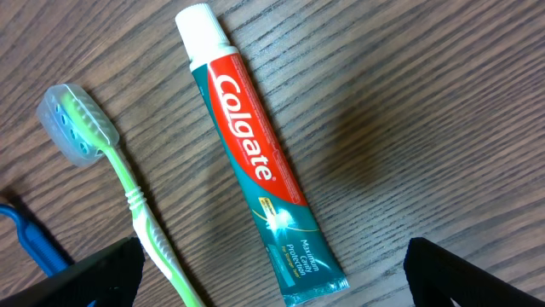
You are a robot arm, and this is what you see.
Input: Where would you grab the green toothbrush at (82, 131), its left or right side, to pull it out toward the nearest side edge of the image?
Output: Left
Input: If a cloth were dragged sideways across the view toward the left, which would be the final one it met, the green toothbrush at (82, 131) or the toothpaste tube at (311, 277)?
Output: The green toothbrush
